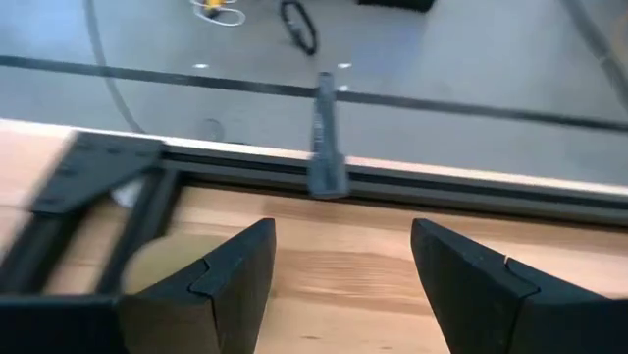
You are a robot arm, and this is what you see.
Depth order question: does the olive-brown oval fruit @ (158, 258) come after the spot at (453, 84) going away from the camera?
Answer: No.
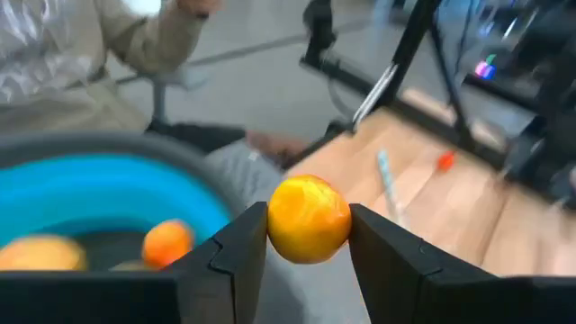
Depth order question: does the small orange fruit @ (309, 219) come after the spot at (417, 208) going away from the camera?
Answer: No.
